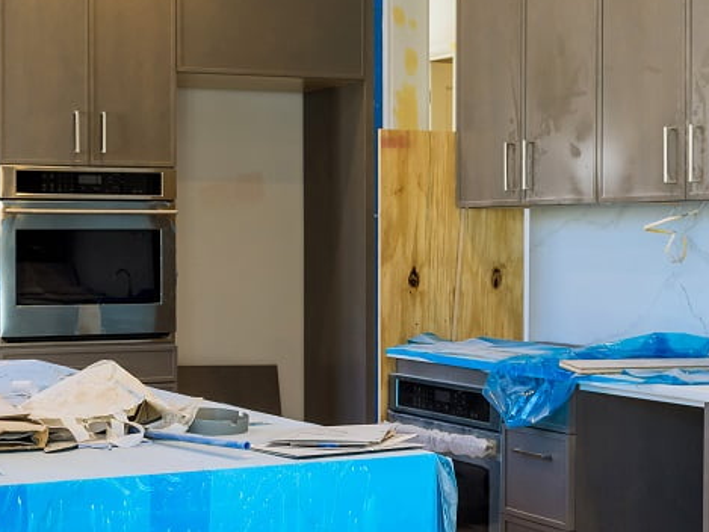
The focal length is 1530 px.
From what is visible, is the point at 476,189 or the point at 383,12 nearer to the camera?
the point at 476,189

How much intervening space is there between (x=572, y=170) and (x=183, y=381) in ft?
7.43

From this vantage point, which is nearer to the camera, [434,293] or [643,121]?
[643,121]

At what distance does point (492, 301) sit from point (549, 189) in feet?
2.33

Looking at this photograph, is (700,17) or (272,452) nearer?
(272,452)

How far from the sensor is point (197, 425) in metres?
2.74

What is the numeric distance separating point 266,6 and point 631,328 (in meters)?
1.94

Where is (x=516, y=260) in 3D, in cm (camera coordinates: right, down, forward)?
(56, -2, 536)

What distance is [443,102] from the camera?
7.96m

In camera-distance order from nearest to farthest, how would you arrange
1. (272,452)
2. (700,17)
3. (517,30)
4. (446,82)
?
(272,452)
(700,17)
(517,30)
(446,82)

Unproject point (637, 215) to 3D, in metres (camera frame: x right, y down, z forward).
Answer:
(0.89, -0.16, 4.87)

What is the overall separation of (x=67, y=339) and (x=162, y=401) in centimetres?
256

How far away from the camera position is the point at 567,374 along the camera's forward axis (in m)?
4.19

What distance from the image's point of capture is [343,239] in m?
6.13

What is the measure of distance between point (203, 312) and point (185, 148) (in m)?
0.68

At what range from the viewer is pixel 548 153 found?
4719 mm

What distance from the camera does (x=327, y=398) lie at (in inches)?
249

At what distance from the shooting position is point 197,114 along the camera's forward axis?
6.31 meters

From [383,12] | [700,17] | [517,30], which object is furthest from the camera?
[383,12]

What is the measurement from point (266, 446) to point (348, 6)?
12.0ft

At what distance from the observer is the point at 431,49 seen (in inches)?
281

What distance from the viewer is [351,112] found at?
6081mm

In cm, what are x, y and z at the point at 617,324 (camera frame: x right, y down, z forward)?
(85, 19, 496)
